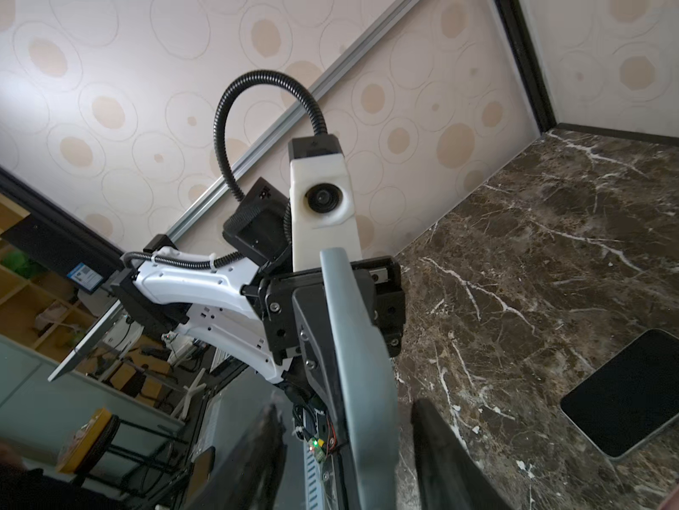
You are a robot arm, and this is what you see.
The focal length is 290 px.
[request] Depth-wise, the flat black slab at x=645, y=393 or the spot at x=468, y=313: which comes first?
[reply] I'd say the flat black slab at x=645, y=393.
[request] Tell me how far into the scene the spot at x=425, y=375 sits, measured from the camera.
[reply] Roughly 501 millimeters from the viewpoint.
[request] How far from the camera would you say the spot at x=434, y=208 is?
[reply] Somewhere near 798 millimeters.
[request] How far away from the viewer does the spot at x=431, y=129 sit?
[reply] About 703 millimeters.
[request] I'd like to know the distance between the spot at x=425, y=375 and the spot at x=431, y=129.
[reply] Roughly 536 millimeters.
